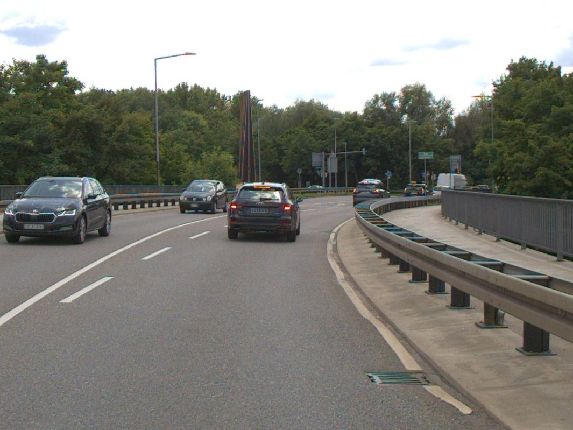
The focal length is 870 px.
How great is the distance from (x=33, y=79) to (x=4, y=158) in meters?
7.20

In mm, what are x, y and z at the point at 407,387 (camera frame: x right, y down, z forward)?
(912, 1251, 6806)

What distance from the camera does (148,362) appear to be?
7305mm

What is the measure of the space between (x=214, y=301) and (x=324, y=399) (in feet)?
15.9

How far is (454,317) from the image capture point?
373 inches

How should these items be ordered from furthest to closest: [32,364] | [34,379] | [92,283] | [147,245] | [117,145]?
1. [117,145]
2. [147,245]
3. [92,283]
4. [32,364]
5. [34,379]

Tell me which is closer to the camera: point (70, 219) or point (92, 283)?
point (92, 283)

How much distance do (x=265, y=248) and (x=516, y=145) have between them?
49.4 m

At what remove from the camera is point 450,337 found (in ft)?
27.9

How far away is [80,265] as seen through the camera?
1510 cm

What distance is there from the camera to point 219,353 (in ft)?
25.7

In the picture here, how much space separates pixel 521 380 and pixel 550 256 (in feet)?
31.5

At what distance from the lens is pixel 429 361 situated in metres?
7.87

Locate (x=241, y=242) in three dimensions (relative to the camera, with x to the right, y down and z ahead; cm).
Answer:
(-112, 65, 2150)

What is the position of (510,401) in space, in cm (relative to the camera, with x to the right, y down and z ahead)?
(154, 122, 621)

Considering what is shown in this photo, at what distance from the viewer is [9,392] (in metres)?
6.16

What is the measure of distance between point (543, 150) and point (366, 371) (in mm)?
56337

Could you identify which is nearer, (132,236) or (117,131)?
(132,236)

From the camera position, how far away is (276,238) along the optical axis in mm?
23515

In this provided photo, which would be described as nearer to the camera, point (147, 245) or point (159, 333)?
point (159, 333)

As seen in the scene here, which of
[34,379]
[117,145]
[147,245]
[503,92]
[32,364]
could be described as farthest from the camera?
[503,92]

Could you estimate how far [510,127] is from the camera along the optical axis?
66940 mm

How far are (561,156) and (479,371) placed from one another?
187ft
